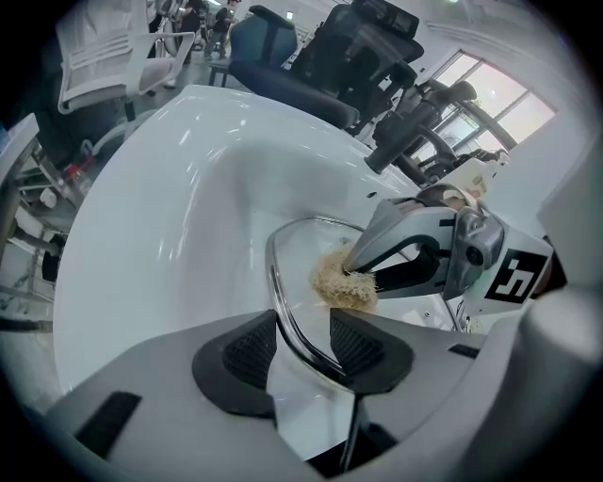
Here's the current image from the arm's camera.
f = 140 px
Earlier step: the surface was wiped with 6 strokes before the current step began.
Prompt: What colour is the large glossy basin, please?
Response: The large glossy basin is white.

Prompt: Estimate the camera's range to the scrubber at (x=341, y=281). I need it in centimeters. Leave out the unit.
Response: 12.4

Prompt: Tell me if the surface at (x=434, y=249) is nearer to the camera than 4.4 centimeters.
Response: no

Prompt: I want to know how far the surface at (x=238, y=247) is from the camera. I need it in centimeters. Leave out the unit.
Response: 17.5

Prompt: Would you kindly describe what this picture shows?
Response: A fisheye view shows two grippers at a shiny basin, one holding a bristly tan object and the other at a curved metal rim, with office chairs and a window behind.

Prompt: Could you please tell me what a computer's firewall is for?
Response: Blocking unwanted network traffic

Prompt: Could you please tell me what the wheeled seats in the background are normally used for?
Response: Sitting on

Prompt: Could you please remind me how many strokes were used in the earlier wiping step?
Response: 6 strokes

